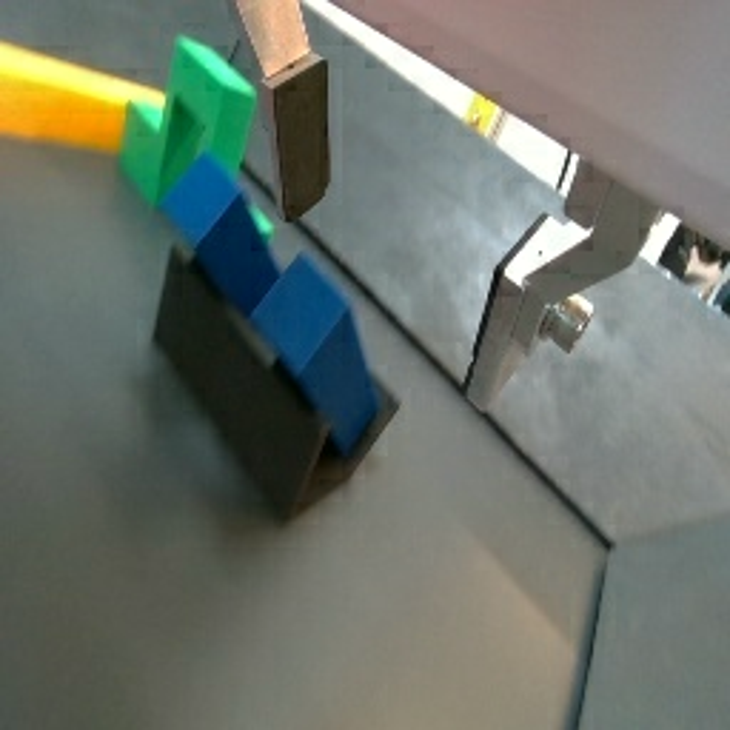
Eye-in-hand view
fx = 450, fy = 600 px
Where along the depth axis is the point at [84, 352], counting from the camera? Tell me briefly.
I'd say 23.1 cm.
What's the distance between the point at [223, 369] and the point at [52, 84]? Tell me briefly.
Roughly 25.6 cm in a straight line.
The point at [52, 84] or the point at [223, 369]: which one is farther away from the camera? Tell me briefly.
My answer is the point at [52, 84].
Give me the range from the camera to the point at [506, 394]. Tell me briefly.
39.8 cm.
